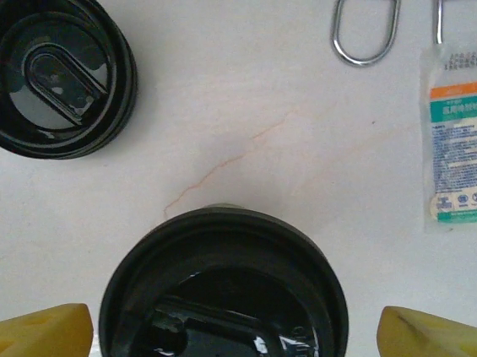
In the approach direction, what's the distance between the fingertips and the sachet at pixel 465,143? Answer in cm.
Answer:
14.2 cm
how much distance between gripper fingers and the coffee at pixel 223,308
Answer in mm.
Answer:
7 mm
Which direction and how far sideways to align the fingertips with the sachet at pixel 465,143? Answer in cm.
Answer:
15.1 cm right
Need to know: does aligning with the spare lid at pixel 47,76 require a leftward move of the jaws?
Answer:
yes
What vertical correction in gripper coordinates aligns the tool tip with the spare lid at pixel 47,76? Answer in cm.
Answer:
5.3 cm up
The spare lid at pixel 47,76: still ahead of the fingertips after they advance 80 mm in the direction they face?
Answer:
yes
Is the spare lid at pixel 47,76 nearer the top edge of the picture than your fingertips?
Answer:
yes
